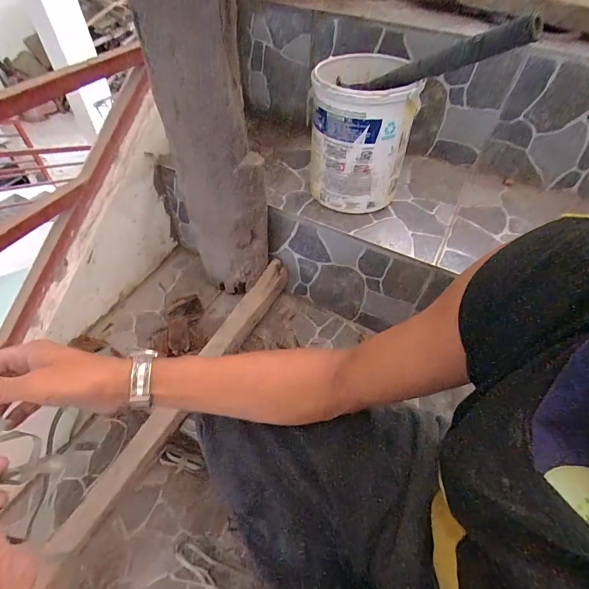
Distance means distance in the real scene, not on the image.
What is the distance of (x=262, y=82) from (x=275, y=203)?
391mm

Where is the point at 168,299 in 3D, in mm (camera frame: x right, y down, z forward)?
(-290, 11, 777)

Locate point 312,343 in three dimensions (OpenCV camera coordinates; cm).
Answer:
(3.7, 10.2, 70.6)

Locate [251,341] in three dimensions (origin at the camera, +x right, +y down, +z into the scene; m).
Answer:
(-0.087, 0.096, 0.692)

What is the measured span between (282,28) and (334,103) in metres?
0.36

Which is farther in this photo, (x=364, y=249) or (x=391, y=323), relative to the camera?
(x=391, y=323)

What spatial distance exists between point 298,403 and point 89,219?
498mm

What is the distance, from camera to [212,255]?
69.1 centimetres

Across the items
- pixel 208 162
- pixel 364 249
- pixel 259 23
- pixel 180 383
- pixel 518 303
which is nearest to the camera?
pixel 518 303

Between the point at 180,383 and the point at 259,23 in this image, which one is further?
the point at 259,23

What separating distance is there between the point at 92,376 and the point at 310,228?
41.9cm

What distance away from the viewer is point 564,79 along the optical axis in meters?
0.57

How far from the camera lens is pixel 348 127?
50.5 centimetres

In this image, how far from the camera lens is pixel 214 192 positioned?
21.87 inches

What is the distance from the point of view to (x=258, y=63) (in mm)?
758

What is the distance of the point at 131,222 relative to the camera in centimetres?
72.0

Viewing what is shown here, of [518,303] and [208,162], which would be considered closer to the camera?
[518,303]

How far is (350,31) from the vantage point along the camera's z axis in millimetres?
656

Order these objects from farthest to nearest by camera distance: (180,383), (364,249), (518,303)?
(364,249) → (180,383) → (518,303)

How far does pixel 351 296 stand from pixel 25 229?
577mm

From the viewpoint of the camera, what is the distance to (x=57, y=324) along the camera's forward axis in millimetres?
626

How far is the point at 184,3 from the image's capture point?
40.8cm

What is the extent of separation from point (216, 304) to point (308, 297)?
0.20 meters
